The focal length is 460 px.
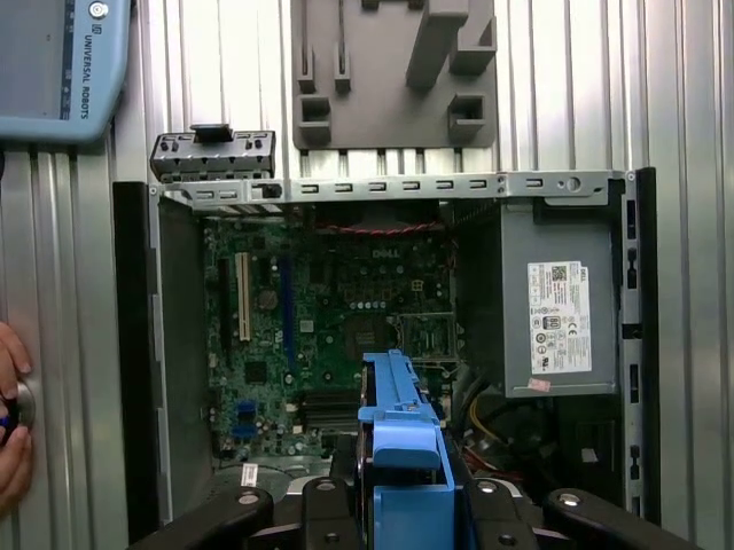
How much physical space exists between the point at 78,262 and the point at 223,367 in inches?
7.36

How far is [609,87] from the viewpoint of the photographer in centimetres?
47.5

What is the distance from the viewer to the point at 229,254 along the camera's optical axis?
1.466 feet

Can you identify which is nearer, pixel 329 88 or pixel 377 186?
pixel 377 186

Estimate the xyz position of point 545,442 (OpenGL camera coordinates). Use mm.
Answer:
(182, -165, -460)

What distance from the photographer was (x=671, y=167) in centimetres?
47.8

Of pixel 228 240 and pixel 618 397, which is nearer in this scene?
pixel 618 397

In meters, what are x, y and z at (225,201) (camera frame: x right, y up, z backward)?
(-0.092, 0.052, -0.293)

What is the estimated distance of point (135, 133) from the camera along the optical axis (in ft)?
1.519

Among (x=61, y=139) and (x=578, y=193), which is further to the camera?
(x=61, y=139)

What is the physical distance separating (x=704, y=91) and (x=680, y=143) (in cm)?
6.2

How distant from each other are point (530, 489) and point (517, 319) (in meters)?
0.194

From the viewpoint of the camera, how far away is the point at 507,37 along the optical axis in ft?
1.547

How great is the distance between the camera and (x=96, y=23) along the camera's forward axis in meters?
0.425

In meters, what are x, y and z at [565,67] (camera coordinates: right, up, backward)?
(0.209, 0.226, -0.473)

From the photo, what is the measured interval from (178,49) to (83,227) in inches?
8.18

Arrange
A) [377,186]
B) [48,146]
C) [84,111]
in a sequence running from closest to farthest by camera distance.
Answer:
[377,186] < [84,111] < [48,146]

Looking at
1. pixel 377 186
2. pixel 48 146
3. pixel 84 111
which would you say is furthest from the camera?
pixel 48 146

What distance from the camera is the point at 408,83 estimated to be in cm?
45.5

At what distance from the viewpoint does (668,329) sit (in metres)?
0.480

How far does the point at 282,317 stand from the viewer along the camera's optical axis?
446mm

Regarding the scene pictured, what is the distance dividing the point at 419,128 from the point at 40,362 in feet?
1.507

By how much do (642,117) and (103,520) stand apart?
71.1cm
